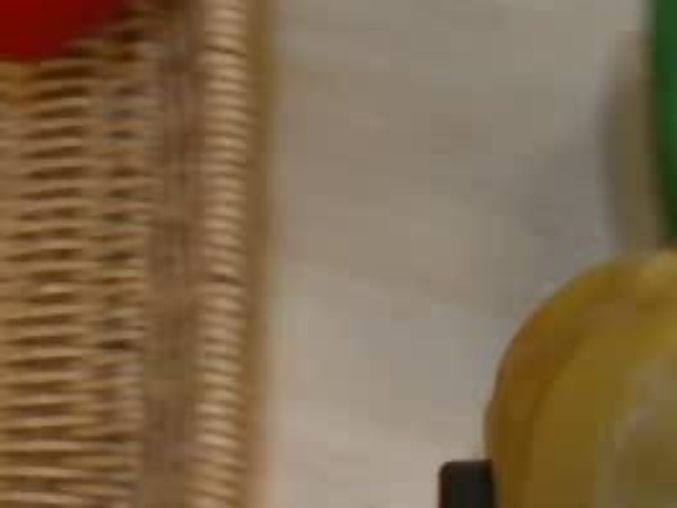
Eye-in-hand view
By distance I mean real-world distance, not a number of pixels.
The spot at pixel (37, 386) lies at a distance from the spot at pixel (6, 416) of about 1.0cm.
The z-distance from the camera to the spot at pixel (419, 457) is 33.8cm.
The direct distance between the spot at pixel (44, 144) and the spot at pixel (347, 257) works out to 7.9cm.
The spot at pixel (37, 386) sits 36.0cm from the camera.
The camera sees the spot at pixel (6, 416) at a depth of 36.2cm.
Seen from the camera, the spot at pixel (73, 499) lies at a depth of 35.2cm.
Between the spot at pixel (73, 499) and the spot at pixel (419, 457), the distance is 7.9cm.
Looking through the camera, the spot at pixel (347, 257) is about 35.5cm away.
